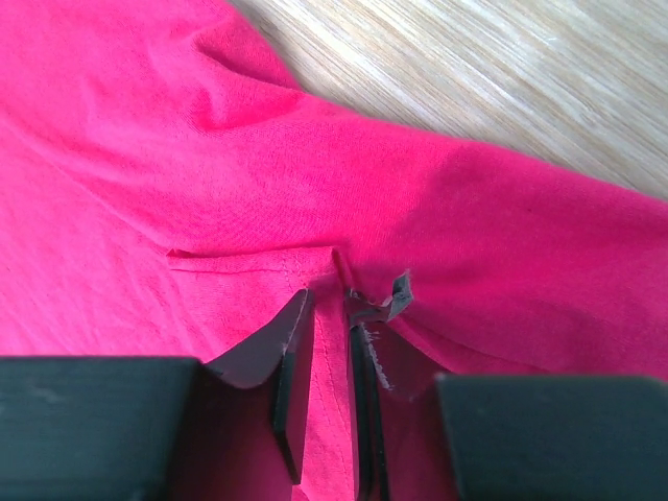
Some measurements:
Query: From the fingertips, how far forward (along the gripper axis) is the red cloth at <159, 133>? Reply in plain English.
Result: The along-axis distance from the fingertips to the red cloth at <159, 133> works out to 6.1 cm.
Query: How far must the arm move sideways so the gripper is aligned with the red cloth at <159, 133>? Reply in plain English.
Result: The side-to-side move that centers the gripper on the red cloth at <159, 133> is 7.0 cm left.
